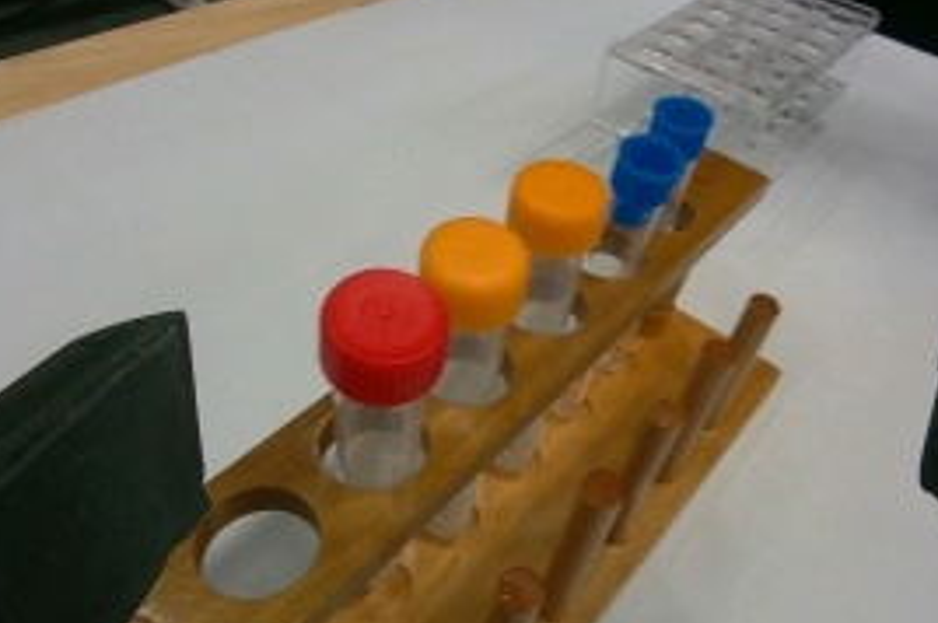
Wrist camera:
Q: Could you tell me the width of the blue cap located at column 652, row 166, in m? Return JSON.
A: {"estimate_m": 0.014}
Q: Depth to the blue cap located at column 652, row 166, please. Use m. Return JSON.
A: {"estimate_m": 0.187}
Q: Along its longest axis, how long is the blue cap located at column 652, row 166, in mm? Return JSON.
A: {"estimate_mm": 23}
